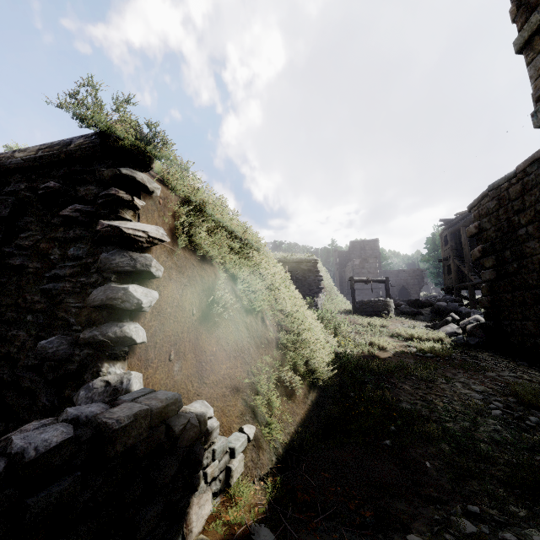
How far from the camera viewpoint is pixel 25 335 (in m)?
2.11

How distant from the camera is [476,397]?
4836mm

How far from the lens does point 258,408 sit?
2746 mm

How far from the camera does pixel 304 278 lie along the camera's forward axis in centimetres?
1641

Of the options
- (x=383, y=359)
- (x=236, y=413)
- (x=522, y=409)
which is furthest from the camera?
(x=383, y=359)

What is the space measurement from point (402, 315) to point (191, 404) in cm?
1507

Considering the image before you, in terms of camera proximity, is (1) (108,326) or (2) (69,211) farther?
(2) (69,211)

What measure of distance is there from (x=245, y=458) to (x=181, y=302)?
58.3 inches

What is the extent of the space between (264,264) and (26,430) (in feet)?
11.4

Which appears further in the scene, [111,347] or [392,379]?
[392,379]

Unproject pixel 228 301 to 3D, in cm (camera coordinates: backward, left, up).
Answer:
(-310, 48, -36)

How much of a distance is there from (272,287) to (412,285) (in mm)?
39321

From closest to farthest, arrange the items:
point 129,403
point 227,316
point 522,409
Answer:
point 129,403 < point 227,316 < point 522,409

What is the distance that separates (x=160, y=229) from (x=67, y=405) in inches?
53.0

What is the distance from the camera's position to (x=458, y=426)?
3.83m

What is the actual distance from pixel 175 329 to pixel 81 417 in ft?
3.80

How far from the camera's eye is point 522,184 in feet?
23.8

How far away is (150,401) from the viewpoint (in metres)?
1.40

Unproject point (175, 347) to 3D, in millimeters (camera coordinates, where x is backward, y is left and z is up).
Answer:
(-2258, 787, -646)

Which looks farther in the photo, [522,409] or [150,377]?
[522,409]

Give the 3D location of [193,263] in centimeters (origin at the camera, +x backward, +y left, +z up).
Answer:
(-281, 79, 7)

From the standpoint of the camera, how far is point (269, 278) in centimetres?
443

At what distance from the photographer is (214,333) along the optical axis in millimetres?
2729
